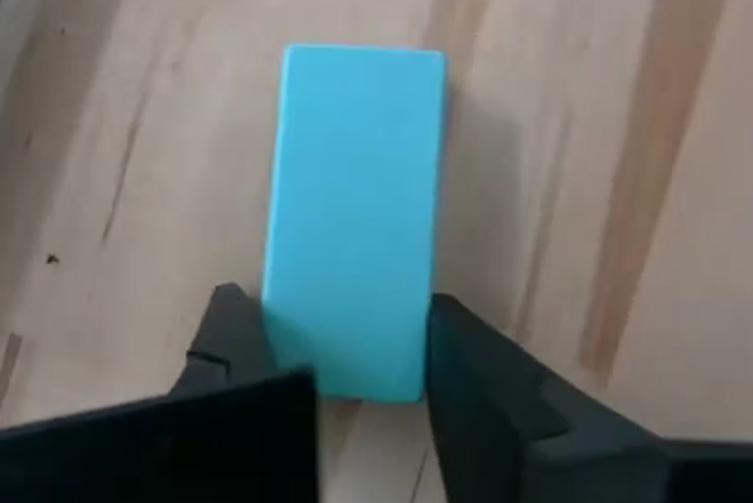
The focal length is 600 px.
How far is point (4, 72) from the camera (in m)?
0.110
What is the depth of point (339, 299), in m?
0.092
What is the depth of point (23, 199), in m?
0.109
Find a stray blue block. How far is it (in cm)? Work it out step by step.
Location: (361, 98)
Edge pixels: (339, 396), (364, 48)
Size in the image = √((364 − 339)² + (396 − 48)²) = 349 px
True size ≈ 5.4 cm
Depth = focal length × true size / size in the image = 600 × 5.4 / 349 = 9.3 cm
